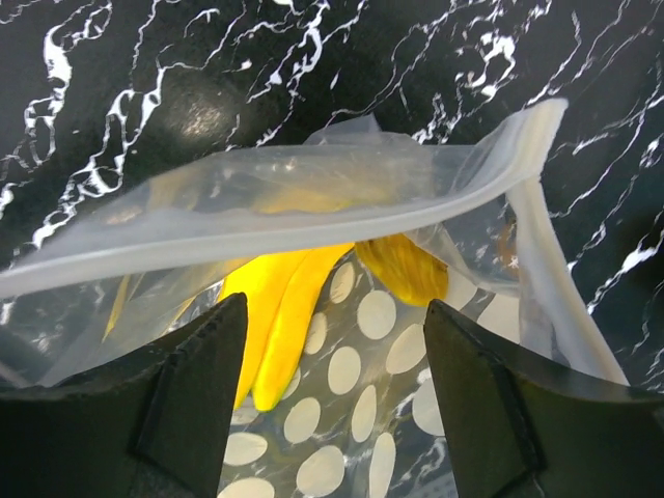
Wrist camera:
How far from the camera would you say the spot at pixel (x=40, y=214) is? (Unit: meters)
0.281 meters

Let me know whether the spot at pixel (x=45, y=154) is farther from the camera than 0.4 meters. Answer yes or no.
No

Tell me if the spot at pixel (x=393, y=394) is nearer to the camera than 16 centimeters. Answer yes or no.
No

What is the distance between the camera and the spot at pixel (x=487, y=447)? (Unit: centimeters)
9.3 centimeters

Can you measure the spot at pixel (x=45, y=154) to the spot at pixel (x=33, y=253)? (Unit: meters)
0.071 meters

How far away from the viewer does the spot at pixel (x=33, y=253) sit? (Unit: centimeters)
28.7 centimeters

